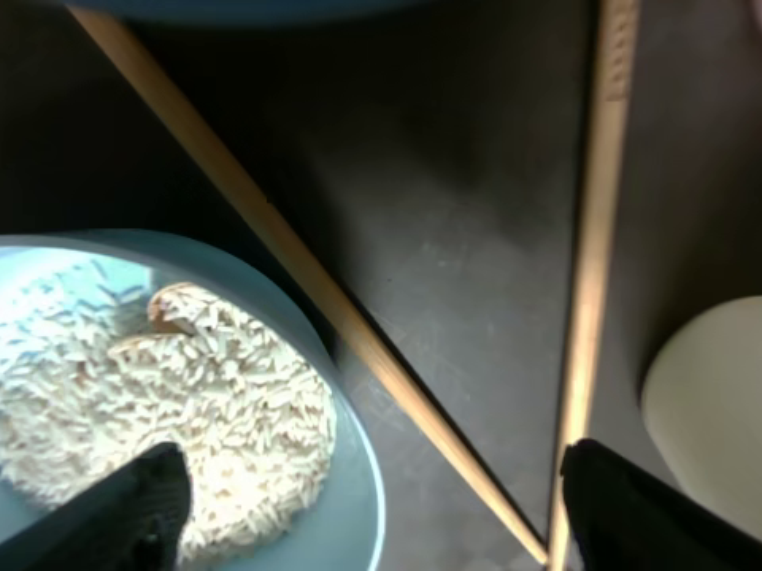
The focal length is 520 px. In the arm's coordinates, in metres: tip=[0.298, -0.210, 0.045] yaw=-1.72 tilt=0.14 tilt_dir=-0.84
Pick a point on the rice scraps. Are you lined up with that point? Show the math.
Rice scraps: at (162, 395)
Going straight down, the gripper lands at: (353, 348)
Offset right in the picture ≈ -0.053 m
Offset up in the picture ≈ -0.013 m
Picture right, in the arm's axes = (cos(yaw), sin(yaw)) = (cos(-1.72), sin(-1.72)) = (-0.149, -0.989)
Picture up, in the arm's axes = (-sin(yaw), cos(yaw)) = (0.989, -0.149)
Move = offset right × picture right + offset up × picture up = -0.053 × (-0.149, -0.989) + (-0.013) × (0.989, -0.149) = (-0.005, 0.054) m
Goal = tip + move = (0.298, -0.210) + (-0.005, 0.054) = (0.293, -0.156) m
Distance to move = √((-0.005)² + 0.054²) = 0.054 m
Lined up (within 0.02 m)? 0.054 ≥ 0.02, so no
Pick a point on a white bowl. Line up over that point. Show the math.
White bowl: at (335, 429)
Going straight down, the gripper lands at: (353, 348)
Offset right in the picture ≈ -0.005 m
Offset up in the picture ≈ -0.025 m
Picture right, in the arm's axes = (cos(yaw), sin(yaw)) = (cos(-1.72), sin(-1.72)) = (-0.149, -0.989)
Picture up, in the arm's axes = (-sin(yaw), cos(yaw)) = (0.989, -0.149)
Move = offset right × picture right + offset up × picture up = -0.005 × (-0.149, -0.989) + (-0.025) × (0.989, -0.149) = (-0.024, 0.009) m
Goal = tip + move = (0.298, -0.210) + (-0.024, 0.009) = (0.274, -0.201) m
Distance to move = √((-0.024)² + 0.009²) = 0.026 m
Lined up to begin with (within 0.02 m)? 0.026 ≥ 0.02, so no
